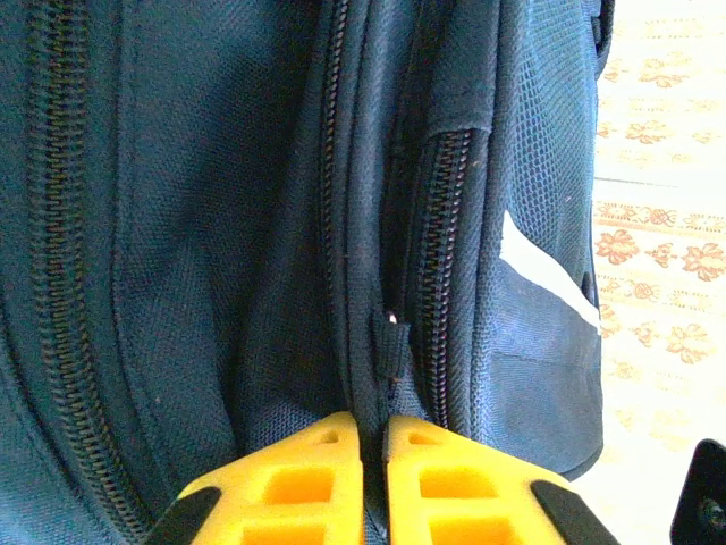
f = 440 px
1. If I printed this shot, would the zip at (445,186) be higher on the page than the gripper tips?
Yes.
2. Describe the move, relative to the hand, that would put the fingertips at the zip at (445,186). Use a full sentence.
To land the fingertips on the zip at (445,186), translate the gripper 1.2 cm to the right, 5.1 cm up and 1.0 cm forward.
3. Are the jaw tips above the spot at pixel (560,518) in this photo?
Yes.
